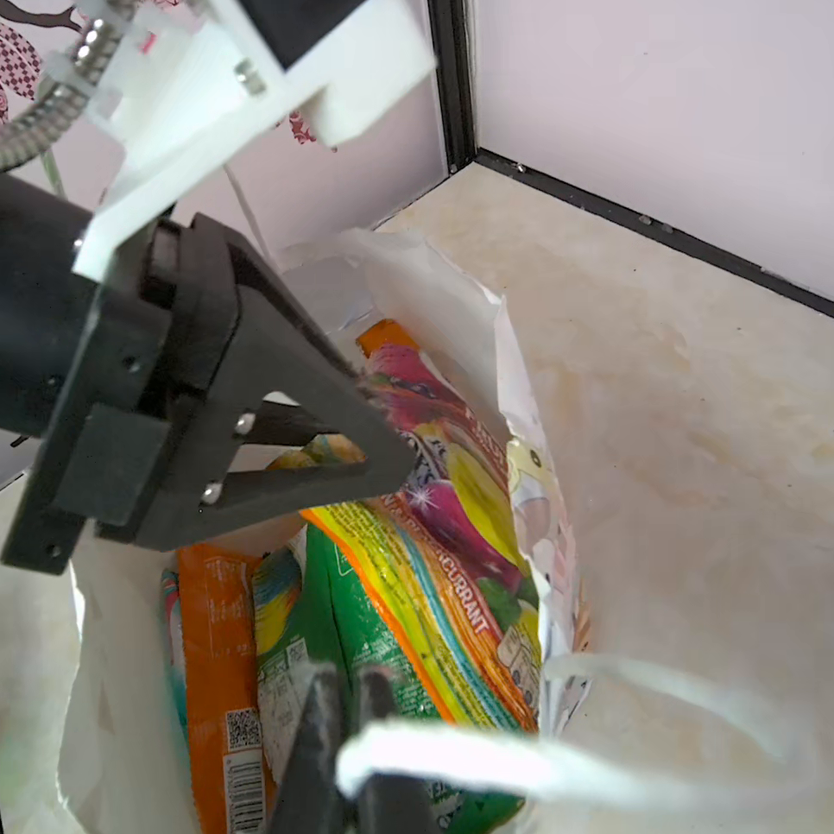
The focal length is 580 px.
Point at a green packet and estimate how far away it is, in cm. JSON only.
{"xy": [317, 615], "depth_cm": 25.6}
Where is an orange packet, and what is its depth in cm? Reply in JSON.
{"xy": [230, 776], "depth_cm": 24.9}
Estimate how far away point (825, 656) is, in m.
0.339
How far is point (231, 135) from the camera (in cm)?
12.8
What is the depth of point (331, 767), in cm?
7.3
